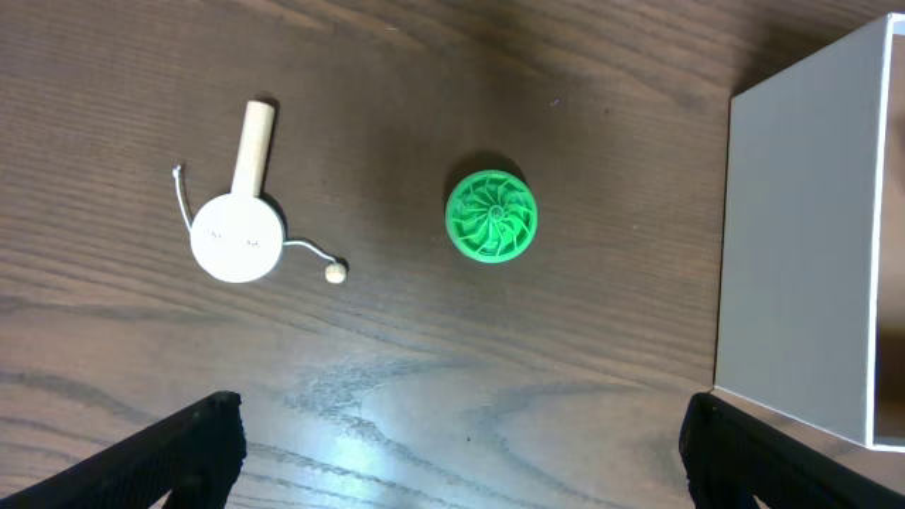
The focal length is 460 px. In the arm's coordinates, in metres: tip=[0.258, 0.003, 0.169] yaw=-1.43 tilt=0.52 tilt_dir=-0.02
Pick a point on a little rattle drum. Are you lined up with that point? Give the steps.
Little rattle drum: at (236, 231)
Where the gripper would land: (425, 329)
Offset right in the image ~ -0.107 m
Offset up in the image ~ 0.056 m
Image right, in the arm's axes = (cos(yaw), sin(yaw)) = (cos(-1.43), sin(-1.43)) = (0.140, -0.990)
Image up, in the arm's axes = (-sin(yaw), cos(yaw)) = (0.990, 0.140)
Move = offset right * image right + offset up * image up = -0.107 * (0.140, -0.990) + 0.056 * (0.990, 0.140) = (0.040, 0.114) m
Target = tip + move = (0.258, 0.003) + (0.040, 0.114) = (0.298, 0.117) m
Distance to move = sqrt(0.040**2 + 0.114**2) = 0.121 m
Lined up (within 0.02 m)? 0.121 >= 0.02, so no
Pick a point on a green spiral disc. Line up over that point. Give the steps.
Green spiral disc: at (491, 207)
Where the gripper would land: (425, 329)
Offset right in the image ~ 0.034 m
Offset up in the image ~ 0.070 m
Image right, in the arm's axes = (cos(yaw), sin(yaw)) = (cos(-1.43), sin(-1.43)) = (0.140, -0.990)
Image up, in the arm's axes = (-sin(yaw), cos(yaw)) = (0.990, 0.140)
Move = offset right * image right + offset up * image up = 0.034 * (0.140, -0.990) + 0.070 * (0.990, 0.140) = (0.074, -0.024) m
Target = tip + move = (0.258, 0.003) + (0.074, -0.024) = (0.332, -0.021) m
Distance to move = sqrt(0.074**2 + (-0.024)**2) = 0.078 m
Lined up already (within 0.02 m)? 0.078 >= 0.02, so no
